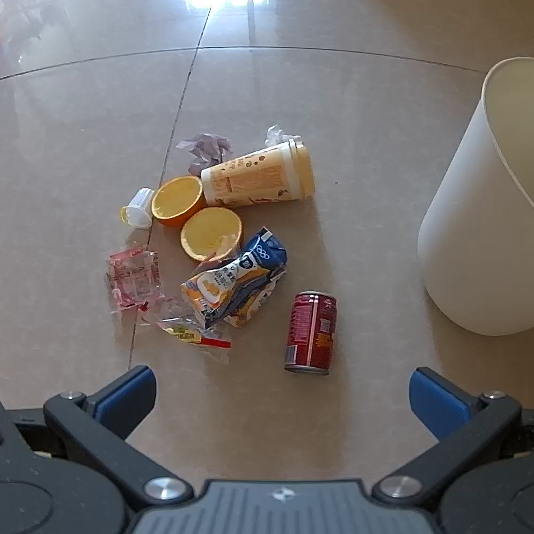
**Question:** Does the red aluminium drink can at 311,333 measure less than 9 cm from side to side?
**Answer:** Yes

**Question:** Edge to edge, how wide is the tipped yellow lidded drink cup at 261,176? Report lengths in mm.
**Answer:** 64 mm

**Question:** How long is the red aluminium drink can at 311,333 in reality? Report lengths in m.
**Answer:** 0.09 m

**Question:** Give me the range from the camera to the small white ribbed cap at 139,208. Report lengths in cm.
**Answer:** 49 cm

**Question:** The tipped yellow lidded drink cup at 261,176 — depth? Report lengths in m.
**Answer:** 0.48 m

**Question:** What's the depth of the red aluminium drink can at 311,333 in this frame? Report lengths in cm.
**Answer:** 43 cm

